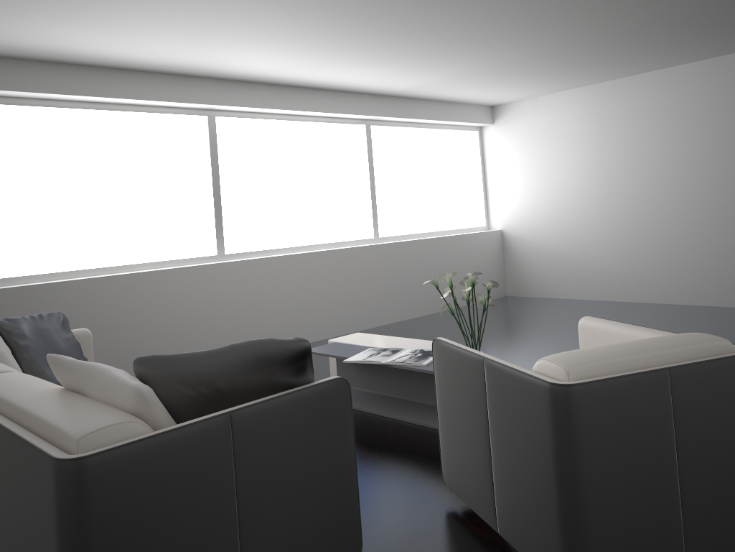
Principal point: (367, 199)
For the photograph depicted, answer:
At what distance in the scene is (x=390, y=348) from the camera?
13.1ft

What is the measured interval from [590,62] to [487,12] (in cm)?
227

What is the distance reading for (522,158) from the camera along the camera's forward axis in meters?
8.05

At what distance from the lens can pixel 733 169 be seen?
20.5ft

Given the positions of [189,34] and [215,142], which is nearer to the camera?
[189,34]

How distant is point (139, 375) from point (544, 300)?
6454 millimetres

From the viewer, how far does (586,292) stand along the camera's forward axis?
24.5 feet

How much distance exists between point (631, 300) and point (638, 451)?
5676 millimetres

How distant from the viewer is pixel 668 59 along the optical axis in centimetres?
626

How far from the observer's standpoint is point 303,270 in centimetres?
614

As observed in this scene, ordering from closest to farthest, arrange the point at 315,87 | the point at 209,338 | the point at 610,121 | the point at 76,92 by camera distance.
the point at 76,92
the point at 209,338
the point at 315,87
the point at 610,121

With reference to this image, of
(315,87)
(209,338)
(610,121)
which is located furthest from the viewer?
(610,121)

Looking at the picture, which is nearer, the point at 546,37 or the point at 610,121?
the point at 546,37

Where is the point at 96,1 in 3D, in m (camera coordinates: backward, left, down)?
(-3.57, 1.53, -1.12)

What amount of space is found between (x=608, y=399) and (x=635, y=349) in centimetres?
23

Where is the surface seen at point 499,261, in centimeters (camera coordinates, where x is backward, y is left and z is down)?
(-824, -173, 81)

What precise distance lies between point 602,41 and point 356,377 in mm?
3441

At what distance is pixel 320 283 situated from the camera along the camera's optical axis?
20.5 ft

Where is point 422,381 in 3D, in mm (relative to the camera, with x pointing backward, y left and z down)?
(-3854, -335, 1104)

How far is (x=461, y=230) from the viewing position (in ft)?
26.5

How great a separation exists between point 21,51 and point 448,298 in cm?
509

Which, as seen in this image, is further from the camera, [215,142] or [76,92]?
[215,142]

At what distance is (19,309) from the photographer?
176 inches
